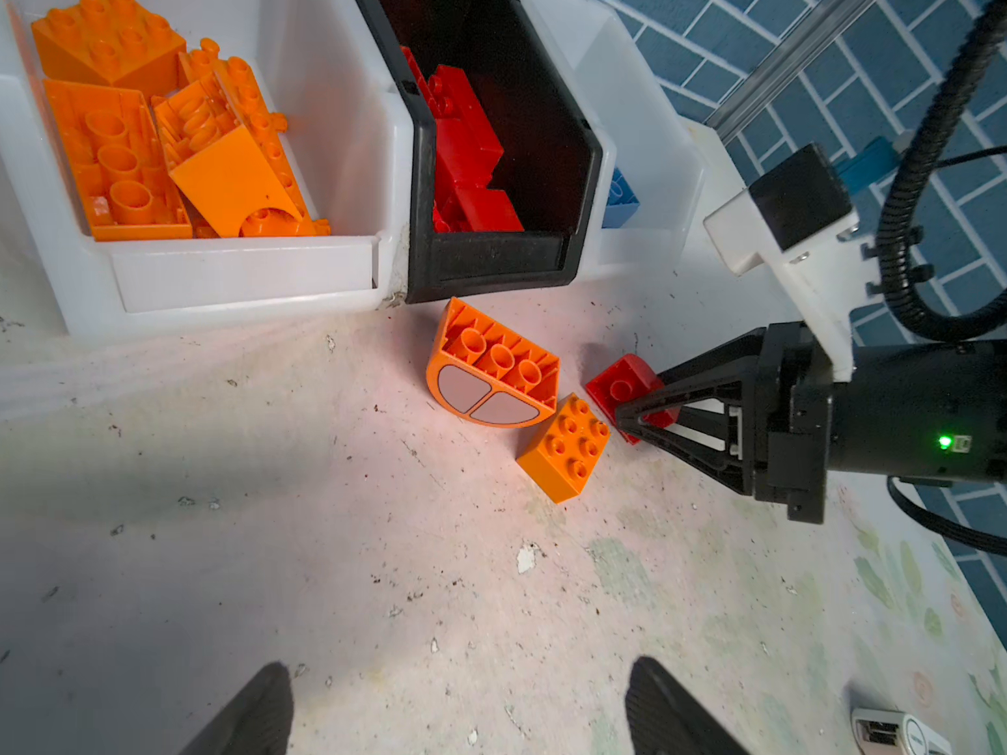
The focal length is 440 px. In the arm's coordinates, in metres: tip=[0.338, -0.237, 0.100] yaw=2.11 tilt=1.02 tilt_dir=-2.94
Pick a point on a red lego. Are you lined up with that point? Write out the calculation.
Red lego: at (627, 381)
Spot straight below the gripper: (347, 662)
Error right in the image ≈ 0.146 m
Error up in the image ≈ 0.140 m
Image right, in the arm's axes = (cos(yaw), sin(yaw)) = (cos(2.11), sin(2.11)) = (-0.513, 0.858)
Image up, in the arm's axes = (-sin(yaw), cos(yaw)) = (-0.858, -0.513)
Move = error right × image right + error up × image up = 0.146 × (-0.513, 0.858) + 0.140 × (-0.858, -0.513) = (-0.195, 0.053) m
Goal = tip + move = (0.338, -0.237) + (-0.195, 0.053) = (0.143, -0.184) m
Distance to move = √((-0.195)² + 0.053²) = 0.202 m
Lined up (within 0.02 m)? 0.202 ≥ 0.02, so no
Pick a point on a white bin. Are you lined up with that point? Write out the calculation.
White bin: at (132, 288)
Spot straight below the gripper: (347, 662)
Error right in the image ≈ -0.091 m
Error up in the image ≈ 0.099 m
Image right, in the arm's axes = (cos(yaw), sin(yaw)) = (cos(2.11), sin(2.11)) = (-0.513, 0.858)
Image up, in the arm's axes = (-sin(yaw), cos(yaw)) = (-0.858, -0.513)
Move = error right × image right + error up × image up = -0.091 × (-0.513, 0.858) + 0.099 × (-0.858, -0.513) = (-0.038, -0.129) m
Goal = tip + move = (0.338, -0.237) + (-0.038, -0.129) = (0.300, -0.366) m
Distance to move = √((-0.038)² + (-0.129)²) = 0.134 m
Lined up (within 0.02 m)? 0.134 ≥ 0.02, so no
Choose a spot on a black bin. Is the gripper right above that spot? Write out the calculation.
Black bin: at (480, 36)
Spot straight below the gripper: (347, 662)
Error right in the image ≈ 0.027 m
Error up in the image ≈ 0.322 m
Image right, in the arm's axes = (cos(yaw), sin(yaw)) = (cos(2.11), sin(2.11)) = (-0.513, 0.858)
Image up, in the arm's axes = (-sin(yaw), cos(yaw)) = (-0.858, -0.513)
Move = error right × image right + error up × image up = 0.027 × (-0.513, 0.858) + 0.322 × (-0.858, -0.513) = (-0.290, -0.142) m
Goal = tip + move = (0.338, -0.237) + (-0.290, -0.142) = (0.048, -0.379) m
Distance to move = √((-0.290)² + (-0.142)²) = 0.323 m
Lined up (within 0.02 m)? 0.323 ≥ 0.02, so no
